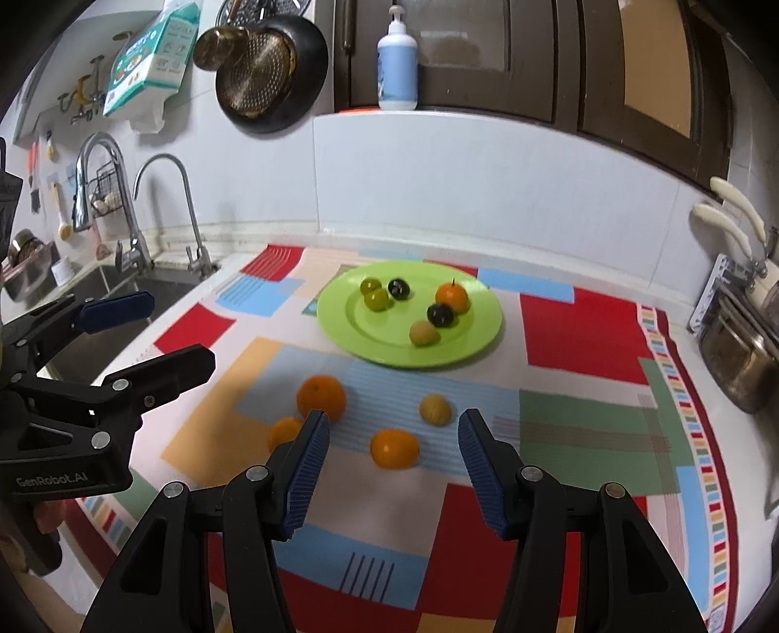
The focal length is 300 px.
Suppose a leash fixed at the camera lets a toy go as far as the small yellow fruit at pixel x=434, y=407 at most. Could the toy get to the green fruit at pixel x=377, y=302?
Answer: no
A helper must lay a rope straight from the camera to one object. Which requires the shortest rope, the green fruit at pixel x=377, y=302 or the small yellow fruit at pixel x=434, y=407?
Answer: the small yellow fruit
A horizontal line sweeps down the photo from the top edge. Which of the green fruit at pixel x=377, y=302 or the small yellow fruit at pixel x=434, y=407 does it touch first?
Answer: the green fruit
